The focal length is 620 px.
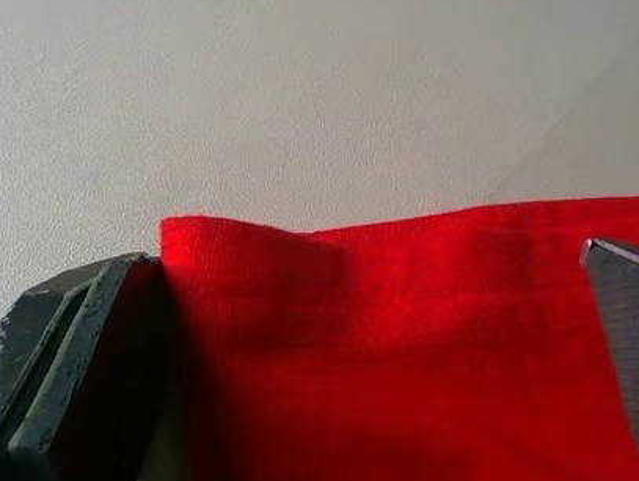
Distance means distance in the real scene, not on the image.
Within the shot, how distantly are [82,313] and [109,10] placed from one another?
8.6 cm

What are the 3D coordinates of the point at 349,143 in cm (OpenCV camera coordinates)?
(0.6, -2.0, 12.5)

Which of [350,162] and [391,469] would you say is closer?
[391,469]

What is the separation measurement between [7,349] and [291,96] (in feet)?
0.26

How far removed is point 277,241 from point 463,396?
0.04 m

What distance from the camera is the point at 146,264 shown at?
85 millimetres

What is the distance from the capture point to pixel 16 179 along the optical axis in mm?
111

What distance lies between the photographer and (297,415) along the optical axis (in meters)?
0.09

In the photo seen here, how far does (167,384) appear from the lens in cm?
9.0

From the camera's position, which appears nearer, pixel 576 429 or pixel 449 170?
pixel 576 429

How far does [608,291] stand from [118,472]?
2.88 inches

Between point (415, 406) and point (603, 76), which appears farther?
point (603, 76)

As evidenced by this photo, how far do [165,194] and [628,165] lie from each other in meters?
0.10

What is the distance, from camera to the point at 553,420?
0.310ft

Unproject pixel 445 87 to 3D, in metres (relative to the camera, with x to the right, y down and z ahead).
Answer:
(0.027, -0.034, 0.135)

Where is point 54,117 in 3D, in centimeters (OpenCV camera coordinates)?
(-5.1, -2.4, 11.8)

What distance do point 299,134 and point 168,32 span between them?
3.7 centimetres

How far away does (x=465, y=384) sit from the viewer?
9.6 cm

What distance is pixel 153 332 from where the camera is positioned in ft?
0.28

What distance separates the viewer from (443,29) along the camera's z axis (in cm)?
14.2

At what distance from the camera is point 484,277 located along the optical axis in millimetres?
104
